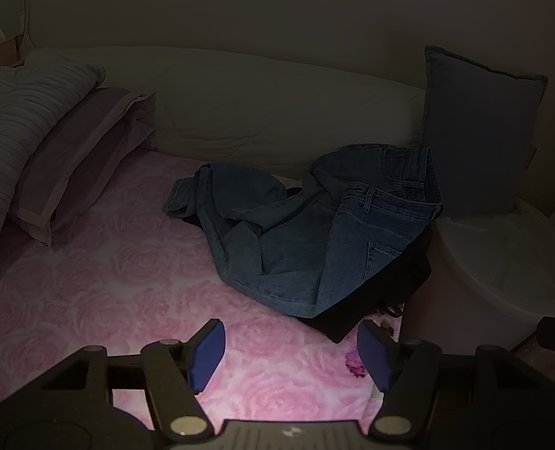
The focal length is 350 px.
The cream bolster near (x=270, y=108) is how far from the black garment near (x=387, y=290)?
52.6 cm

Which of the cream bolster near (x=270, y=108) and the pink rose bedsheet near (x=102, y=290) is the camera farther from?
the cream bolster

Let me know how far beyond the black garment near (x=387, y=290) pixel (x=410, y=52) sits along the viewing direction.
20.1 cm

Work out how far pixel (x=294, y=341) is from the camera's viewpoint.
56.4 cm

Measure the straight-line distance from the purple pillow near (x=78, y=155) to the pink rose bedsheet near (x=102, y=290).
35.4 cm

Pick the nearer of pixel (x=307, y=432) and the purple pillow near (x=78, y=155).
pixel (x=307, y=432)

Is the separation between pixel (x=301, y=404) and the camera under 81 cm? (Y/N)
Y

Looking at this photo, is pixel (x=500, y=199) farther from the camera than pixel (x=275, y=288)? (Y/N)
Y

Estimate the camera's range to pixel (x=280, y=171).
95.2 cm

